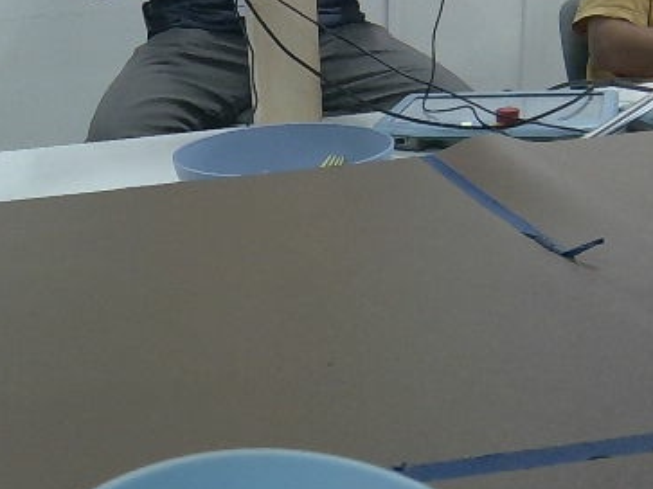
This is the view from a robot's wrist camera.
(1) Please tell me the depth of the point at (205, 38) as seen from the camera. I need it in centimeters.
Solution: 147.7
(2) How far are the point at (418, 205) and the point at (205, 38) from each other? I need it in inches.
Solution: 40.1
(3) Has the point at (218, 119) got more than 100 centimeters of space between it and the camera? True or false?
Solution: True
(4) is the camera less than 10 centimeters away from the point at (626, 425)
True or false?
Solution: False
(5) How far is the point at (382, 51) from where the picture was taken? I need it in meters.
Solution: 1.539
